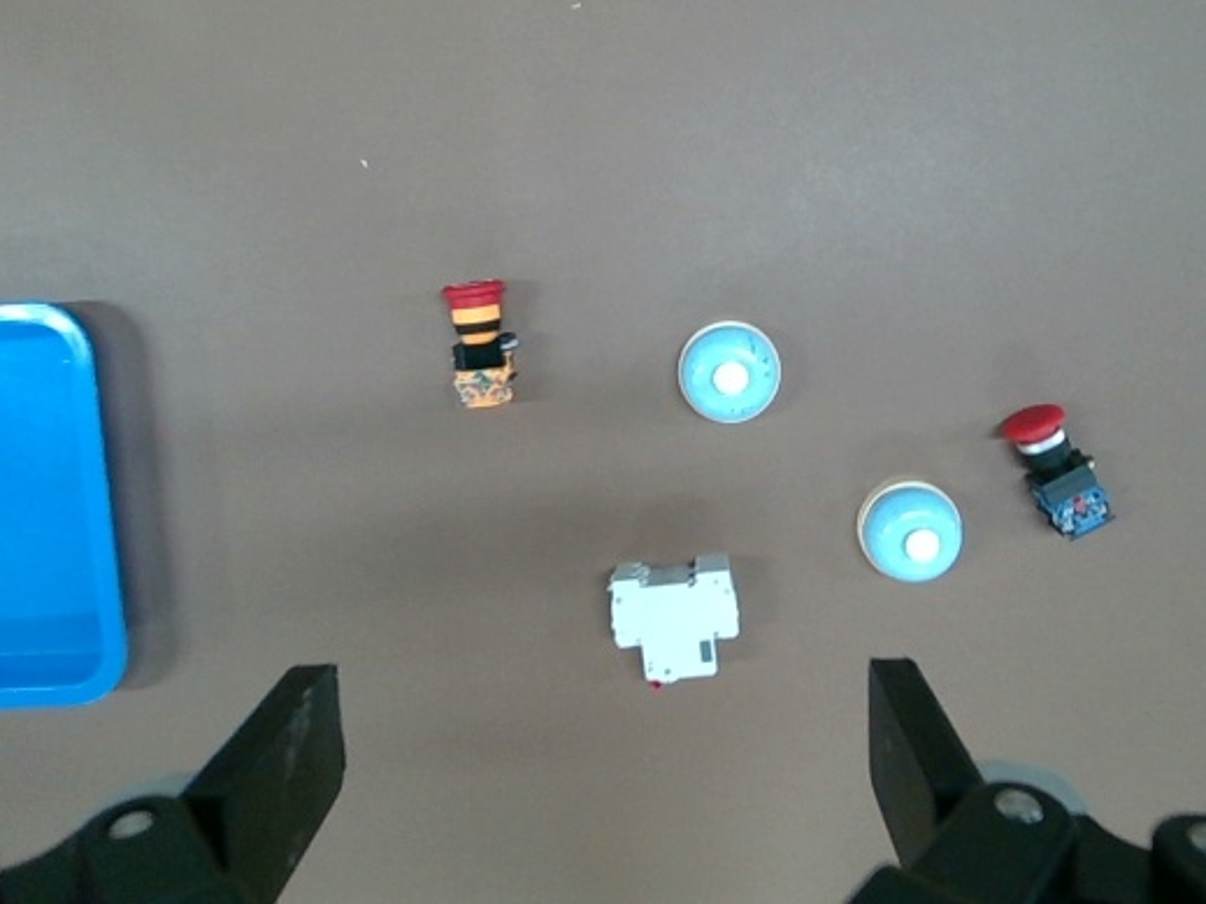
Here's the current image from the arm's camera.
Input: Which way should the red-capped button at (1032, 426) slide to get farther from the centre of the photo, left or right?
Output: right
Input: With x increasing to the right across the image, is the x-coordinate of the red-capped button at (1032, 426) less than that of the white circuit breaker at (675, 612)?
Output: no
